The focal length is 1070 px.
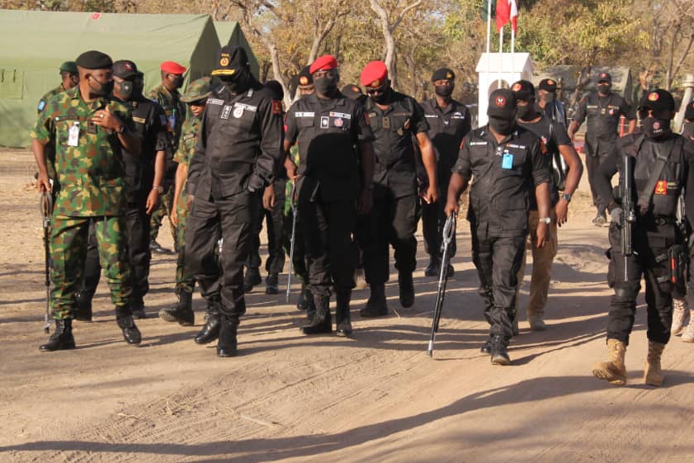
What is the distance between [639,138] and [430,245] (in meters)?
4.12

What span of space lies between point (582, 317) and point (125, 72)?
471cm

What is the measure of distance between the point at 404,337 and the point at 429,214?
2720mm

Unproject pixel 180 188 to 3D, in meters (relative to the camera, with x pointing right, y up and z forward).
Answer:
(-1.35, 0.35, 8.62)

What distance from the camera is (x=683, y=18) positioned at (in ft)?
148

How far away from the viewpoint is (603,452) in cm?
587

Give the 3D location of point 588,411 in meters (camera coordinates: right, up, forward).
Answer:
(1.50, -1.12, 6.61)

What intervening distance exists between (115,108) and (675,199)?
153 inches

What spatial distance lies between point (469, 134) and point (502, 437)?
284 centimetres

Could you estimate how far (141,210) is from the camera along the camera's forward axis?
8754mm

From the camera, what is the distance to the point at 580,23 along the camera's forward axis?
44.6m

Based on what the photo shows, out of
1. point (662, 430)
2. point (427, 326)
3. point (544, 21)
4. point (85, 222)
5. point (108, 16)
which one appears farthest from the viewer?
point (544, 21)

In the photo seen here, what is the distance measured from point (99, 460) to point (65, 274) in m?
2.27

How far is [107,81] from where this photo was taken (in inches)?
292

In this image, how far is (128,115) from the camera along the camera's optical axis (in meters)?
7.61

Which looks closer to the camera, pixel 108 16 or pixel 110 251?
pixel 110 251

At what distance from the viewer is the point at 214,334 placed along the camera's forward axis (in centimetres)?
805

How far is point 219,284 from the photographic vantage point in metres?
7.82

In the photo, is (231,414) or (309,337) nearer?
(231,414)

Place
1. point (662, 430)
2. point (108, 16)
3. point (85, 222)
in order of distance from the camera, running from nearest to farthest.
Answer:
point (662, 430), point (85, 222), point (108, 16)

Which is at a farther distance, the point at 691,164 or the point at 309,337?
the point at 309,337

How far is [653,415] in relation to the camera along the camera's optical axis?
21.8 ft

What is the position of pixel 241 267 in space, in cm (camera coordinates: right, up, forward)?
(-75, -26, 755)
